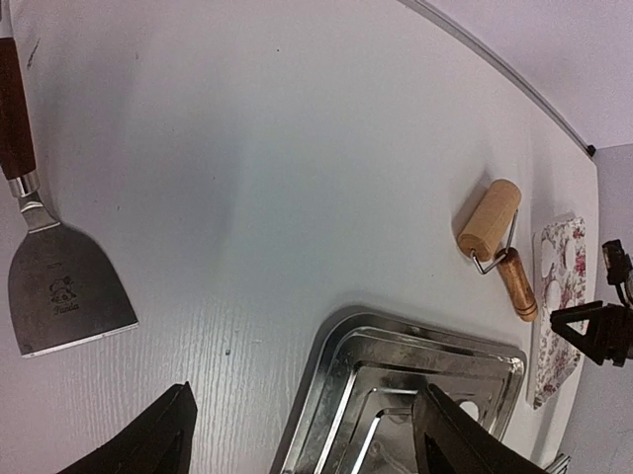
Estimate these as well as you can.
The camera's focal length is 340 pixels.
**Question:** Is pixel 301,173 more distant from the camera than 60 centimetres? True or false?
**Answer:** false

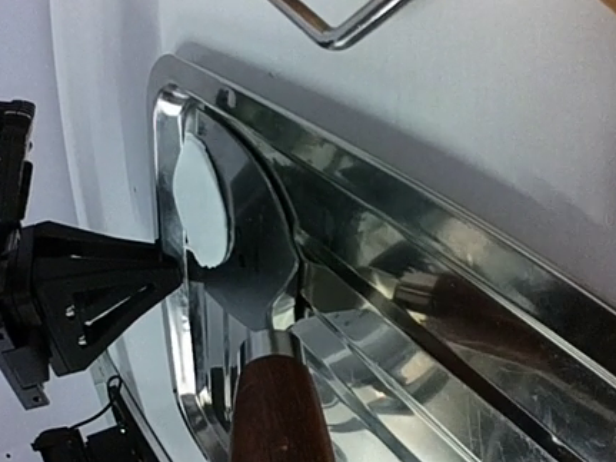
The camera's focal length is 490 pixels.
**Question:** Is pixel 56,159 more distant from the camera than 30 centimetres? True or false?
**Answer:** true

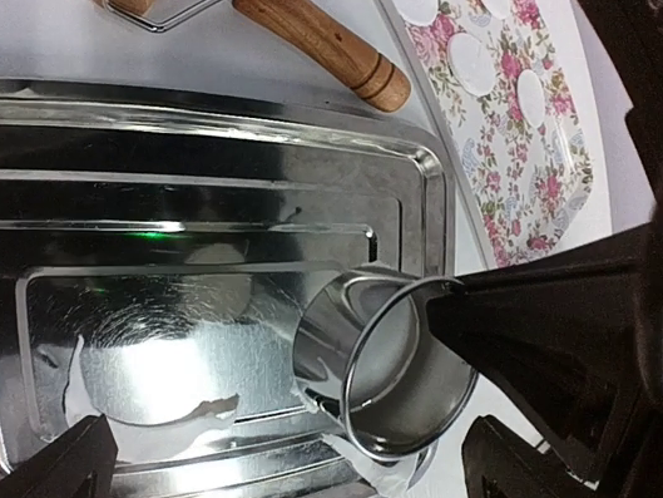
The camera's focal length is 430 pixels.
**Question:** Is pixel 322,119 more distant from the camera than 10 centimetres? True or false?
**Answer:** true

